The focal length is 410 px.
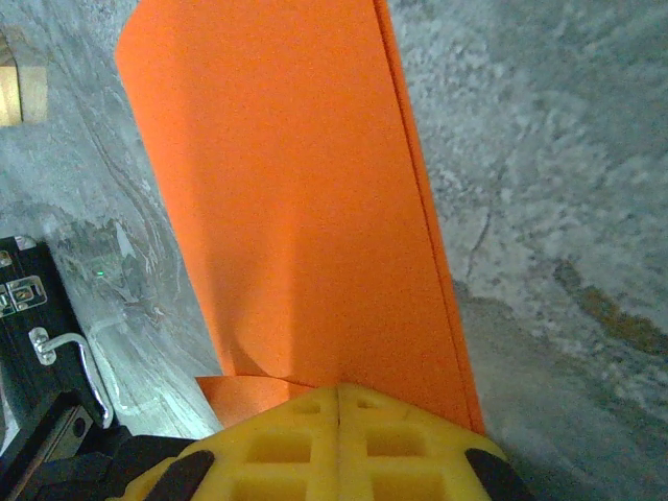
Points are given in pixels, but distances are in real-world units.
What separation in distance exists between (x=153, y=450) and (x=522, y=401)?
0.103 meters

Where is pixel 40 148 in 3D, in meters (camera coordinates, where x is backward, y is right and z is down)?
(-0.267, -0.196, -0.068)

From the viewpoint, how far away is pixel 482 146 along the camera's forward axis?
0.173 ft

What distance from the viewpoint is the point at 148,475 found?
10.8 cm

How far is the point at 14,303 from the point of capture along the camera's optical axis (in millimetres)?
355

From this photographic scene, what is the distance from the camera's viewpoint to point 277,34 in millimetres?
72

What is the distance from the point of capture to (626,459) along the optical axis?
52mm

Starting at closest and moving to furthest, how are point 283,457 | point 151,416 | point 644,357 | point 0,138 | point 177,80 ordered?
point 644,357, point 283,457, point 177,80, point 151,416, point 0,138

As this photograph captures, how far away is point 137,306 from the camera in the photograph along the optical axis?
0.684 feet

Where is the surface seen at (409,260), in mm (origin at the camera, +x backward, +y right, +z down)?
(-67, 12, 2)

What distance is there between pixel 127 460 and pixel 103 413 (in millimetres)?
345

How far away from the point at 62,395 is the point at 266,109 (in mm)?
123

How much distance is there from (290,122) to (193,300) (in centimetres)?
9.2

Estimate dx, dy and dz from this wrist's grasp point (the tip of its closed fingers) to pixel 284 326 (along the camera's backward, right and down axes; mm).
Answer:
(-10, -14, -16)

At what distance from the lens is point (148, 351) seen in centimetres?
22.1

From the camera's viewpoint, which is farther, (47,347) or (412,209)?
(47,347)

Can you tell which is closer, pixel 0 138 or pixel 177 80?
pixel 177 80

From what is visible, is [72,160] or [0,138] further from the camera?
[0,138]

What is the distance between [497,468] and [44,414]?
0.137m

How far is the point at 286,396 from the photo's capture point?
0.372 feet

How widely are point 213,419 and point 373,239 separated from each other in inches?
5.51

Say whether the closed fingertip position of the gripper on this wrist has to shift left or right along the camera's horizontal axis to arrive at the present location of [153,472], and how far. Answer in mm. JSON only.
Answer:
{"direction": "left", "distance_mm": 50}

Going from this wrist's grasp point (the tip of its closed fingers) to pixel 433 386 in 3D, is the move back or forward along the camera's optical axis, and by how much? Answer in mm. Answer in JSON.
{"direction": "back", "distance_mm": 21}

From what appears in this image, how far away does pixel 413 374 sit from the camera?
75mm

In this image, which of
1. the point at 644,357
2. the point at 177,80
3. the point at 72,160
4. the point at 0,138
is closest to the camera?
the point at 644,357

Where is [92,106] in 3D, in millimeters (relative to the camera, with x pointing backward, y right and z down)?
(-164, -99, -58)

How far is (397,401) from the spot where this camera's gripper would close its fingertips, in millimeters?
18
